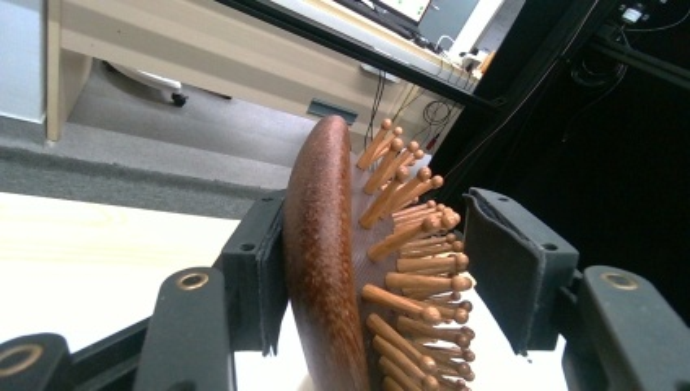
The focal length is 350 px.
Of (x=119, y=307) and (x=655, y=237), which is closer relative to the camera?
(x=119, y=307)

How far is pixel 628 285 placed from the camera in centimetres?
6.3

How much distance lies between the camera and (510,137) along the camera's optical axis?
1.279 m

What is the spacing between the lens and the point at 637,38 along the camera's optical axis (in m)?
1.080

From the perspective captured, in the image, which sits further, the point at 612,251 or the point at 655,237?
the point at 612,251

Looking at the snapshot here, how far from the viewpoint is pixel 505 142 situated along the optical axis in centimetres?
128.6

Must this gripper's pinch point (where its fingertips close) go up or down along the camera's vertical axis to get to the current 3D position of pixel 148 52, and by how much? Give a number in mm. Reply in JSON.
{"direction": "up", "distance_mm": 457}

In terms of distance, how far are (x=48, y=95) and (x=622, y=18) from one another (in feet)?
5.841

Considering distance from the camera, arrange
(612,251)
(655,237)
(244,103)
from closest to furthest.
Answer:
(655,237)
(612,251)
(244,103)

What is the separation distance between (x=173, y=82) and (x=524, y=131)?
1.505 meters

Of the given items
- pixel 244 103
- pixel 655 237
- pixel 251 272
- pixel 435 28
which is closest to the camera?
pixel 251 272

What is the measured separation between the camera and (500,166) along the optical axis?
1347 mm

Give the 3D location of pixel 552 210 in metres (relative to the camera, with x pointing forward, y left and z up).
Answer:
(1.271, -0.747, -0.056)

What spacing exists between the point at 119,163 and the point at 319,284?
1.395 meters

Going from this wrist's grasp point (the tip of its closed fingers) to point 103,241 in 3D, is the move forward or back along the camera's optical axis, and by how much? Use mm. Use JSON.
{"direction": "forward", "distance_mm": 169}

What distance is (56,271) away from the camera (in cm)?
23.7

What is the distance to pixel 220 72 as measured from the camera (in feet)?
3.972

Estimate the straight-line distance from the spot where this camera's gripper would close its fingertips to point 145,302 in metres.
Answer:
0.211

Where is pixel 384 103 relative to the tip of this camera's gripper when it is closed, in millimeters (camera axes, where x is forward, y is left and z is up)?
(1356, -153, 390)

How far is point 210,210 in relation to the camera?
4.110ft

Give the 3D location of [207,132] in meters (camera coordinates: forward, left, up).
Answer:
(1.599, 0.628, 0.285)

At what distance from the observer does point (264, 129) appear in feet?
6.142

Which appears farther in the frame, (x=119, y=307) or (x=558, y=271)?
(x=119, y=307)

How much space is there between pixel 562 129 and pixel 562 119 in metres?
0.035

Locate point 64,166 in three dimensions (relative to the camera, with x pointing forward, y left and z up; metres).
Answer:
(1.105, 0.889, 0.090)

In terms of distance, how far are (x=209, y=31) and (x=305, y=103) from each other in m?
0.414

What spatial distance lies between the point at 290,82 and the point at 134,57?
0.503m
